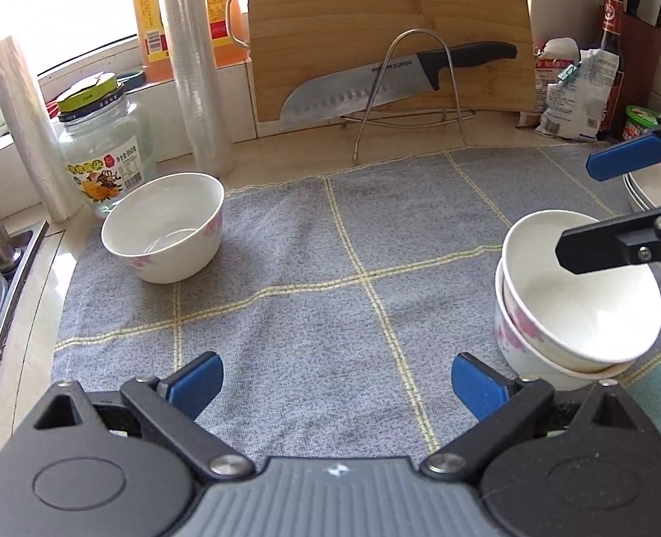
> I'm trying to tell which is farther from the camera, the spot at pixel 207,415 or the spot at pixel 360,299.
the spot at pixel 360,299
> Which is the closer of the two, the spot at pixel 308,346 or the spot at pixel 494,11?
the spot at pixel 308,346
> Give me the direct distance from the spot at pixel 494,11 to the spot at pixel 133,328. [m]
~0.514 meters
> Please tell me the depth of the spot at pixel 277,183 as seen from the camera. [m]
~0.371 meters
